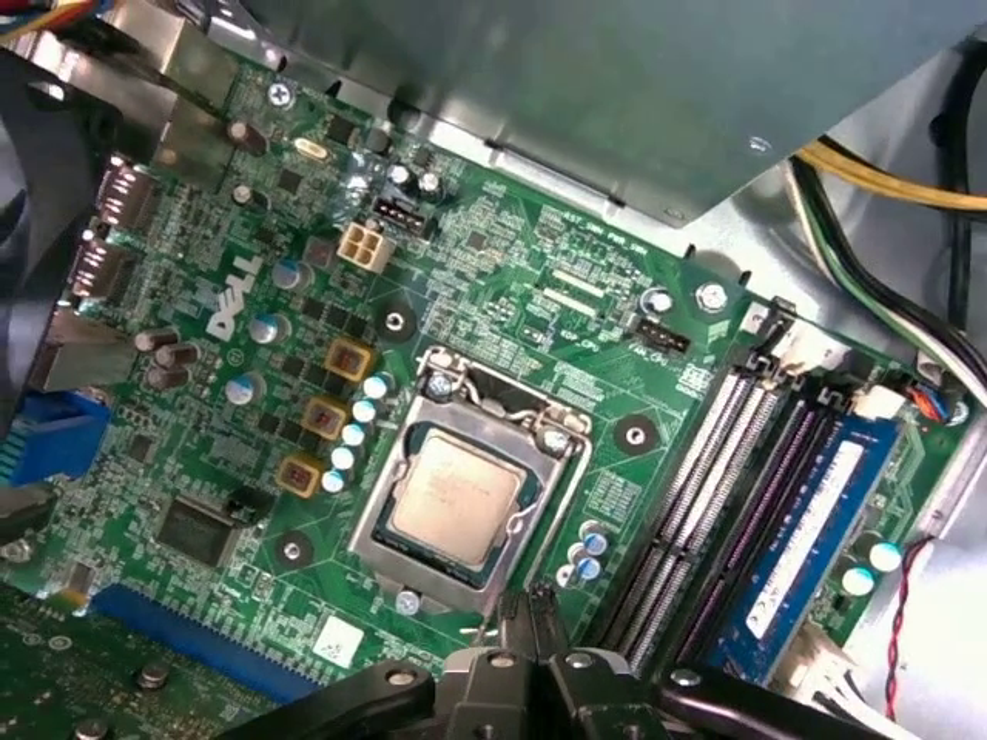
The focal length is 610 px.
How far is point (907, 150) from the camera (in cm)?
17.1
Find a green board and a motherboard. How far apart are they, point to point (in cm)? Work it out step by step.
Green board: pixel (522, 284), depth ≈ 17.2 cm
Motherboard: pixel (417, 392), depth ≈ 17.2 cm
Offset in the image plane ≈ 4.2 cm
Depth offset = 17.2 − 17.2 = 0.0 cm
Straight-line distance = √(offset in the image plane² + depth offset²) = √(4.2² + 0.0²) = 4.2 cm
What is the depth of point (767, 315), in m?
0.166
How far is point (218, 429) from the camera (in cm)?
18.1
